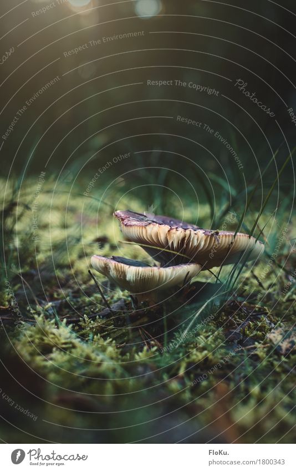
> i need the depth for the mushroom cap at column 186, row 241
around 30.8 centimeters
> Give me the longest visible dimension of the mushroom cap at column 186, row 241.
around 9.0 centimeters
